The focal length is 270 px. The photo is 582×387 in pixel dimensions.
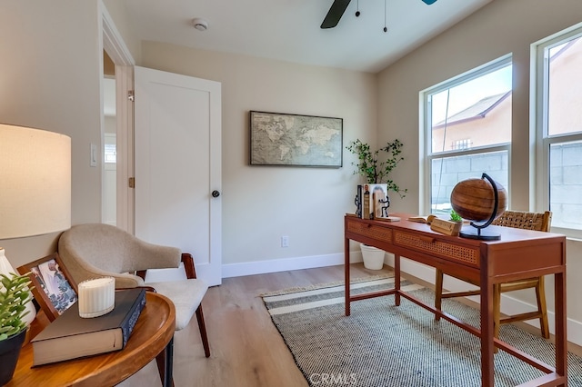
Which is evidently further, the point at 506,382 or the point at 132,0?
the point at 132,0

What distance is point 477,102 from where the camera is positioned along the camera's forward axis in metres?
2.36

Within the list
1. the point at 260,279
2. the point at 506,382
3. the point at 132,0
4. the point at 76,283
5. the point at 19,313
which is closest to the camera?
the point at 19,313

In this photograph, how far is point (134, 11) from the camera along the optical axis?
2193 mm

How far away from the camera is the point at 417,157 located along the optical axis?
2898 millimetres

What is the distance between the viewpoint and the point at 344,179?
3367 mm

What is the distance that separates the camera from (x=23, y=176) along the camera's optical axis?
1.97 ft

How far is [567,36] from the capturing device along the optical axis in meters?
1.75

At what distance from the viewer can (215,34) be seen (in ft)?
8.37

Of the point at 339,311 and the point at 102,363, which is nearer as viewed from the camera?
the point at 102,363

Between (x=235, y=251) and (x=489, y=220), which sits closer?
(x=489, y=220)

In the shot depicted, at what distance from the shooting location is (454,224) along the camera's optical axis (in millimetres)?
1209

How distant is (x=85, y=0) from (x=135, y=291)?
1506mm

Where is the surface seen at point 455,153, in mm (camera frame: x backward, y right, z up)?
(-2555, 1580, 389)

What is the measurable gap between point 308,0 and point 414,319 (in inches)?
101

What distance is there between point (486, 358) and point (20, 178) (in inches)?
62.6

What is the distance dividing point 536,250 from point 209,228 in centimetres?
239

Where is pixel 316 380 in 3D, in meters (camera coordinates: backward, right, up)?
(-1.37, 0.13, -0.96)

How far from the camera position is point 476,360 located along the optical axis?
1497mm

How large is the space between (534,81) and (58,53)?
2.86m

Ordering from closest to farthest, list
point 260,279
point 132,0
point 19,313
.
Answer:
1. point 19,313
2. point 132,0
3. point 260,279

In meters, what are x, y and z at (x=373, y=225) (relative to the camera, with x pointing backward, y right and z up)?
(-1.73, 0.54, -0.21)

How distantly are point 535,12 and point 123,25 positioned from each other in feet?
10.0
